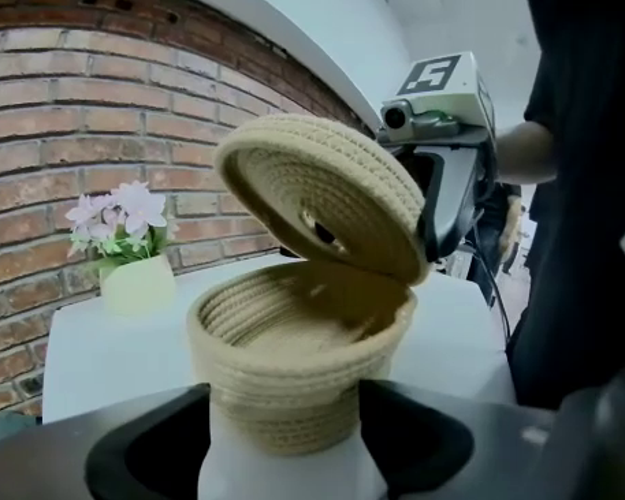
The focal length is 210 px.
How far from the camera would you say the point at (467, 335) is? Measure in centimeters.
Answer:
27.8 cm
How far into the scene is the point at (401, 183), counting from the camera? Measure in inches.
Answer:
3.9 in
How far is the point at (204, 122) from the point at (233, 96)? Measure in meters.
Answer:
0.129 m
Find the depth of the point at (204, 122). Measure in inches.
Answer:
16.9 in
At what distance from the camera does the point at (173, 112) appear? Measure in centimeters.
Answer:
36.0 cm
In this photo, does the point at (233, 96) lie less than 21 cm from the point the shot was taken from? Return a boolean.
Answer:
false
